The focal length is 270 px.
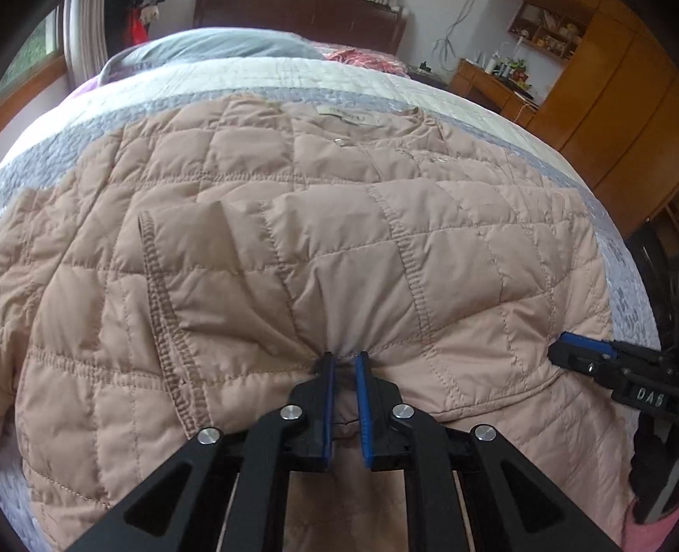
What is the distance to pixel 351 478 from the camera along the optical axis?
0.086 m

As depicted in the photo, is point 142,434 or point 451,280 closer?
point 142,434

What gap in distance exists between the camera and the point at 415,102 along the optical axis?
13.13 inches

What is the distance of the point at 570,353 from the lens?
0.398ft

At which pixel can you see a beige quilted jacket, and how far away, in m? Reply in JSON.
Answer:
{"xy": [324, 239], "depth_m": 0.121}

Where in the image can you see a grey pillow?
(202,46)

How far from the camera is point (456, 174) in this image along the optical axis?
20.3cm

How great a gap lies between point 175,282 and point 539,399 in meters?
0.198

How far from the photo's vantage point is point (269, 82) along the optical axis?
0.904ft

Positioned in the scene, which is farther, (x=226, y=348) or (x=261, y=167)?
(x=261, y=167)

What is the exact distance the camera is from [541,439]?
4.04 inches

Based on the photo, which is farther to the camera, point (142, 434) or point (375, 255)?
point (375, 255)

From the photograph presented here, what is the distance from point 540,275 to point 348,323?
13.7 centimetres

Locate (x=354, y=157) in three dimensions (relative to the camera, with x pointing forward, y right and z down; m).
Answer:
(0.180, 0.010, -0.085)

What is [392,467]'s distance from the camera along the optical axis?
6.1 cm

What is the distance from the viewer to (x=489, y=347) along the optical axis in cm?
12.3

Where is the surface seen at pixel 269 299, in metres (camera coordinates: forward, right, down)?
(0.105, -0.028, 0.009)

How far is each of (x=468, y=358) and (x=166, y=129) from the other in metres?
0.263

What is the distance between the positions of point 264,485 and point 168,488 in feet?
0.092
